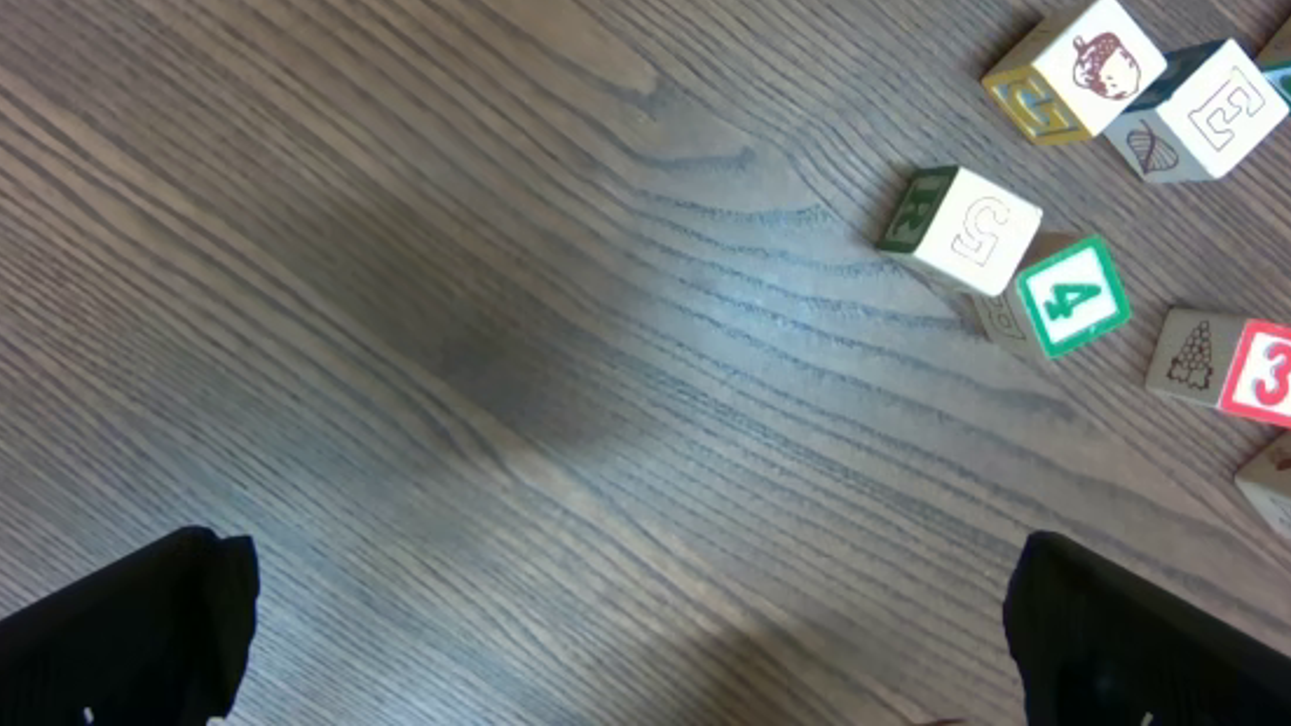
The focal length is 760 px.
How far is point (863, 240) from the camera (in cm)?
25.5
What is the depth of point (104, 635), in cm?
7.7
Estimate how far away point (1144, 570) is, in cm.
27.4
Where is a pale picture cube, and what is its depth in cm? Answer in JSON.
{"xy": [1212, 108], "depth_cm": 22.5}
